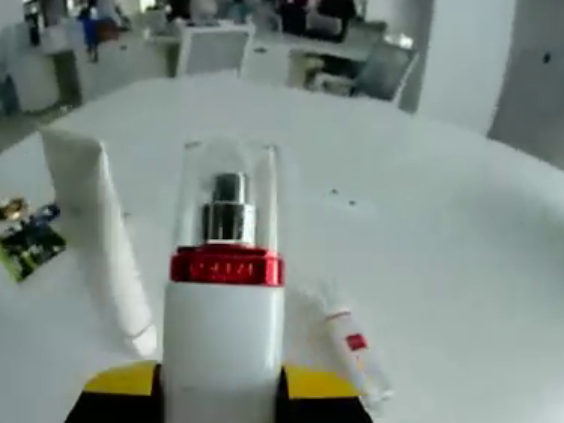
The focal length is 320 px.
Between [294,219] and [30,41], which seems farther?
[30,41]

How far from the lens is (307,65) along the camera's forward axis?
2376 mm

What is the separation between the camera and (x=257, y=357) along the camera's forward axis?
9.0 centimetres

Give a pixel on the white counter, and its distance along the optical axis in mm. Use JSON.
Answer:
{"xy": [477, 279], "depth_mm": 347}

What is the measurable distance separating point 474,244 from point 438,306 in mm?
156

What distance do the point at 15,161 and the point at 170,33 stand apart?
7.706 ft

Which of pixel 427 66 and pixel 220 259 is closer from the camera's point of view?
pixel 220 259

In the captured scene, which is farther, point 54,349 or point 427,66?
point 427,66

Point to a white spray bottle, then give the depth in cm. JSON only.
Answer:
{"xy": [221, 369], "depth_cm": 8.5}

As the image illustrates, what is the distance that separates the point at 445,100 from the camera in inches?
91.25

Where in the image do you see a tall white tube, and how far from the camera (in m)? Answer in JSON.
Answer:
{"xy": [103, 237], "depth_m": 0.149}

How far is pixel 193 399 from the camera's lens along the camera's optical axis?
0.265 ft

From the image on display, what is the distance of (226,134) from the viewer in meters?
0.60

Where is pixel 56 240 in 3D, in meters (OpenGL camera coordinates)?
(-0.266, -0.034, -0.310)

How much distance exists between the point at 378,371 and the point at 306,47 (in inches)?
91.98

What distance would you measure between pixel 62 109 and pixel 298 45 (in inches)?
104.89

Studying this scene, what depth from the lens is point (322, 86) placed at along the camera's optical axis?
2.09 m

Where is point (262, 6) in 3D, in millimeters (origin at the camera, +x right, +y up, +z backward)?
(-151, 2919, -3889)

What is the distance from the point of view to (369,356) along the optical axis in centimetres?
22.4

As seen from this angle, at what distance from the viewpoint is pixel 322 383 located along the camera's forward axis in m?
0.09

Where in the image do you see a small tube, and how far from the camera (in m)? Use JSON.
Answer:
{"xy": [346, 346], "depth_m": 0.232}
